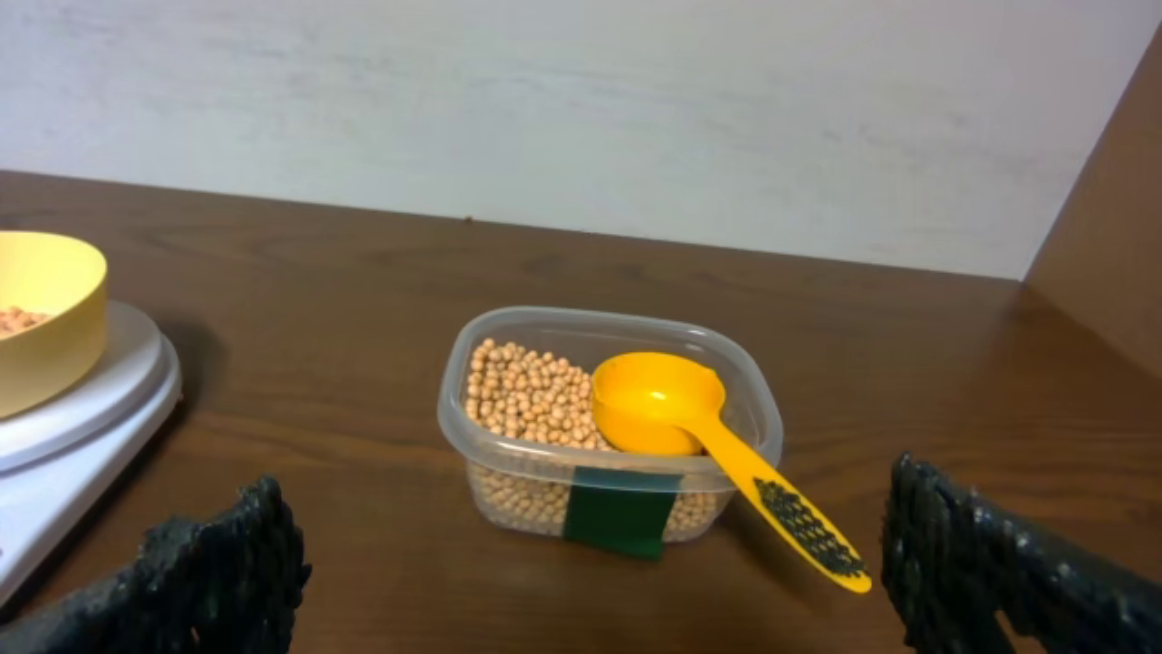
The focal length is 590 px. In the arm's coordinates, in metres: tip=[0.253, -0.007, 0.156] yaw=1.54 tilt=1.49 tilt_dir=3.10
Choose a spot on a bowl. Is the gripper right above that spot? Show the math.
Bowl: at (49, 264)
Where the gripper would land: below the picture
Error right in the picture ≈ -0.270 m
Error up in the picture ≈ 0.215 m
Picture right, in the arm's axes = (cos(yaw), sin(yaw)) = (cos(1.54), sin(1.54)) = (0.031, 1.000)
Picture up, in the arm's axes = (-sin(yaw), cos(yaw)) = (-1.000, 0.031)
Move = error right × picture right + error up × picture up = -0.270 × (0.031, 1.000) + 0.215 × (-1.000, 0.031) = (-0.223, -0.263) m
Goal = tip + move = (0.253, -0.007) + (-0.223, -0.263) = (0.030, -0.270) m
Distance to move = √((-0.223)² + (-0.263)²) = 0.345 m
Lined up (within 0.02 m)? 0.345 ≥ 0.02, so no
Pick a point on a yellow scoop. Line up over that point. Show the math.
Yellow scoop: at (659, 393)
Where the gripper would land: below the picture
Error right in the picture ≈ 0.053 m
Error up in the picture ≈ 0.176 m
Picture right, in the arm's axes = (cos(yaw), sin(yaw)) = (cos(1.54), sin(1.54)) = (0.031, 1.000)
Picture up, in the arm's axes = (-sin(yaw), cos(yaw)) = (-1.000, 0.031)
Move = error right × picture right + error up × picture up = 0.053 × (0.031, 1.000) + 0.176 × (-1.000, 0.031) = (-0.174, 0.058) m
Goal = tip + move = (0.253, -0.007) + (-0.174, 0.058) = (0.079, 0.051) m
Distance to move = √((-0.174)² + 0.058²) = 0.183 m
Lined up before the move (within 0.02 m)? 0.183 ≥ 0.02, so no
